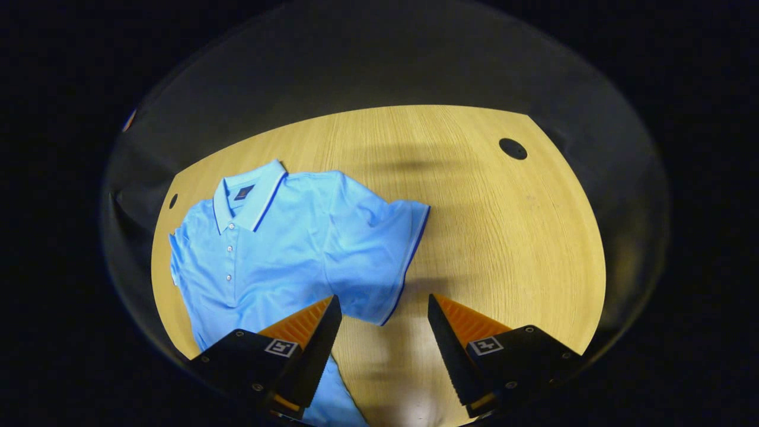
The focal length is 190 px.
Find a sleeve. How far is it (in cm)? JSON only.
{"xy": [375, 230], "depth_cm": 20.4}
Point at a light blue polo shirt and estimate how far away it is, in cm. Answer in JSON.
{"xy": [293, 239], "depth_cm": 20.6}
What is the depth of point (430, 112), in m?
0.297
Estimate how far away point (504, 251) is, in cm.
17.9
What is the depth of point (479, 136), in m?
0.262
